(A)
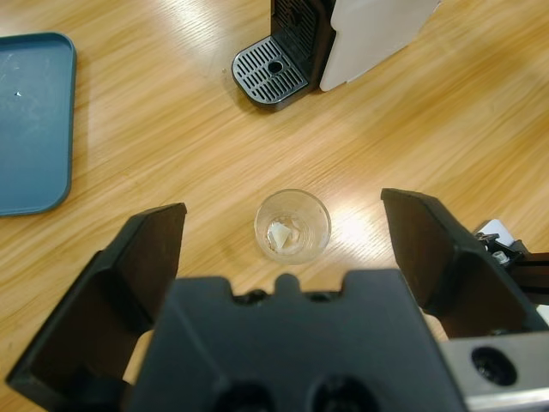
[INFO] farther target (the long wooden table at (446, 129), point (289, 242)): the long wooden table at (446, 129)
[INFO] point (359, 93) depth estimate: 36.1 cm
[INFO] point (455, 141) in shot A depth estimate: 36.4 cm
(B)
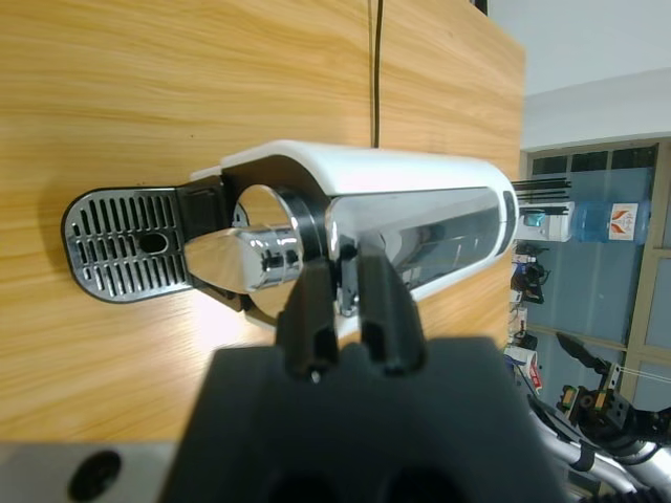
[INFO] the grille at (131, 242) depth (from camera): 23.4 cm
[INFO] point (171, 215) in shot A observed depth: 10.8 cm
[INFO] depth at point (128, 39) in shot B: 23.3 cm
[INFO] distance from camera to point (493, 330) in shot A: 6.6 cm
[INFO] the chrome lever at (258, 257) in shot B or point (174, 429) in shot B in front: the chrome lever at (258, 257) in shot B
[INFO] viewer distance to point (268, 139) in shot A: 33.6 cm
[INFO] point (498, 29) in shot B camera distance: 67.5 cm
